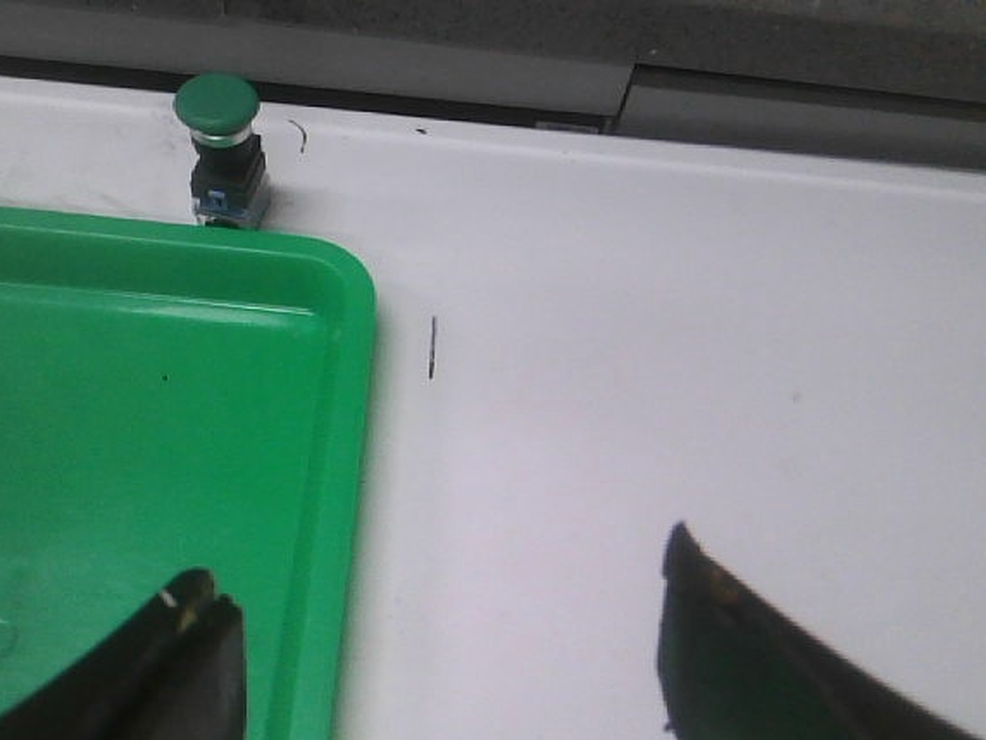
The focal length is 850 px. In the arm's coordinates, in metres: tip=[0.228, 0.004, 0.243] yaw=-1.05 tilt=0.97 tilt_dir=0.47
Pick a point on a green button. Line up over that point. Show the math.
Green button: at (214, 104)
Spot straight below the gripper: below the picture
Gap right in the picture ≈ -0.092 m
Gap up in the picture ≈ 0.288 m
Picture right, in the arm's axes = (cos(yaw), sin(yaw)) = (cos(-1.05), sin(-1.05)) = (0.498, -0.867)
Picture up, in the arm's axes = (-sin(yaw), cos(yaw)) = (0.867, 0.498)
Move = gap right × picture right + gap up × picture up = -0.092 × (0.498, -0.867) + 0.288 × (0.867, 0.498) = (0.204, 0.223) m
New position = tip + move = (0.228, 0.004) + (0.204, 0.223) = (0.432, 0.227) m
Length of the move = √(0.204² + 0.223²) = 0.302 m
Already lined up (within 0.02 m)? 0.302 ≥ 0.02, so no
